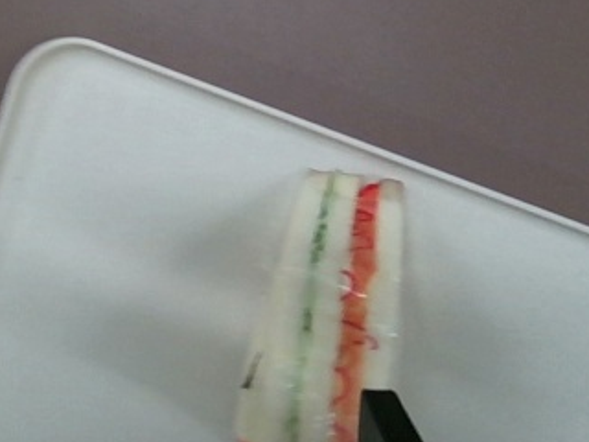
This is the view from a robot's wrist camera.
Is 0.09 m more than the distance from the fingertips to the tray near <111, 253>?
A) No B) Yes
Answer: A
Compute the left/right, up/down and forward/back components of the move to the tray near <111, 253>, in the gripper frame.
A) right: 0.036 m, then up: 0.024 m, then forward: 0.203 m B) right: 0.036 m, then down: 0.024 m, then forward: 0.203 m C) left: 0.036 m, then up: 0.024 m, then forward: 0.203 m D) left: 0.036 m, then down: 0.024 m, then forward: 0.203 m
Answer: D
